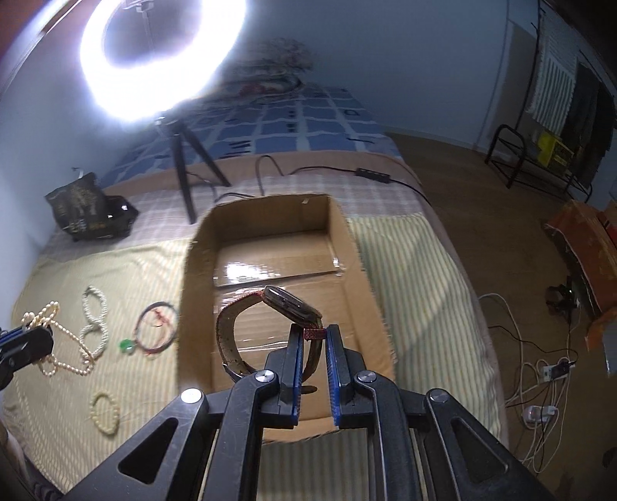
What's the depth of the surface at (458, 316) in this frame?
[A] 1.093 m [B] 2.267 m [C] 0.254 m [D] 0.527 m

C

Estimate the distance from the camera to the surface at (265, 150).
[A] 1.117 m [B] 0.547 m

B

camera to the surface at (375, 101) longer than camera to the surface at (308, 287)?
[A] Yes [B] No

A

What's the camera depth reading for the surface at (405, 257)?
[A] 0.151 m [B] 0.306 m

B

